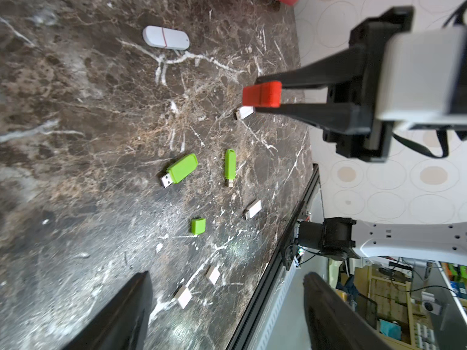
<question>After applying np.flipud to the image, which would appear lower, the small white cap @ x=213, y=274 or the green usb drive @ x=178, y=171?
(1) the green usb drive
(2) the small white cap</question>
<answer>1</answer>
<question>To tap the green usb drive on the edge nearest to the gripper, which edge should the gripper aim for, left or right as seen by the camera?
(1) left
(2) right</question>
<answer>2</answer>
